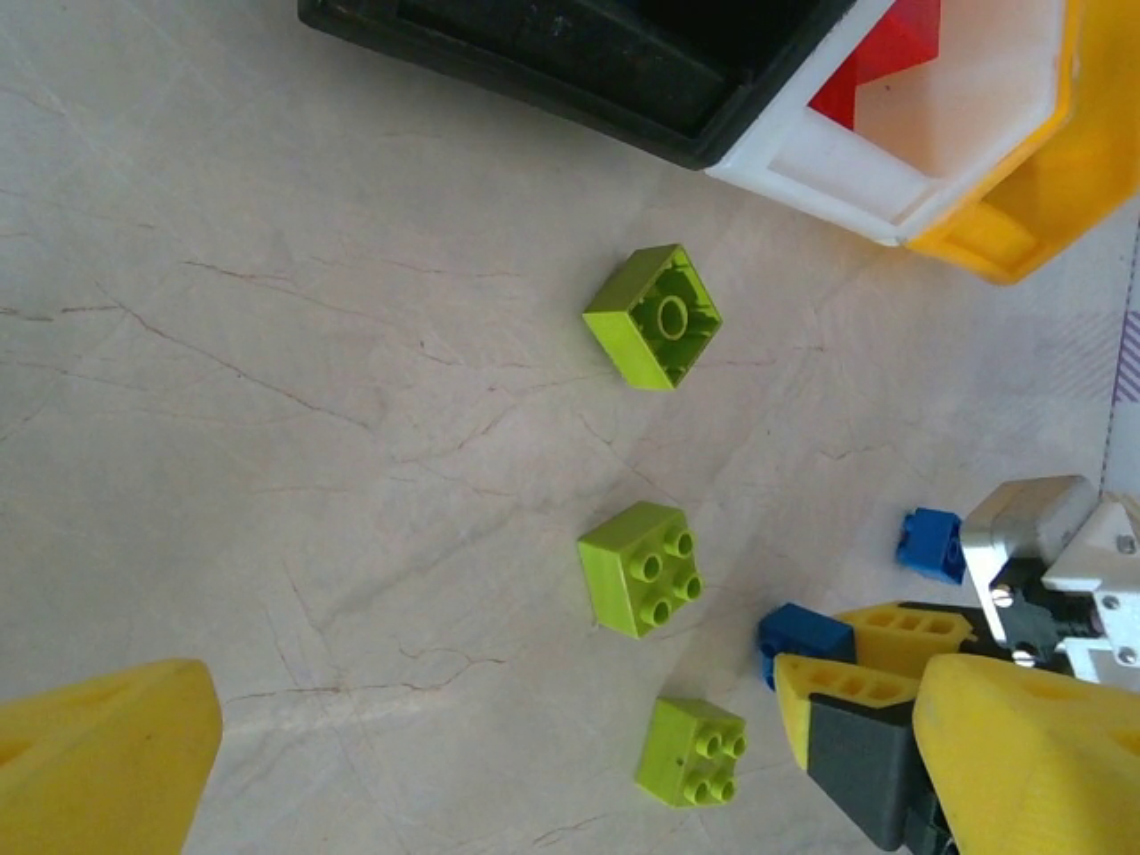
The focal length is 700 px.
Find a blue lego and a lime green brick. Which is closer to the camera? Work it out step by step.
Blue lego: pixel (797, 631), depth ≈ 28.5 cm
Lime green brick: pixel (651, 316), depth ≈ 20.8 cm
Depths: 20.8 < 28.5
Closer: lime green brick
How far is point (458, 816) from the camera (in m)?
0.205
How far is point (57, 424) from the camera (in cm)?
13.6
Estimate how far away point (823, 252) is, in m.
0.300
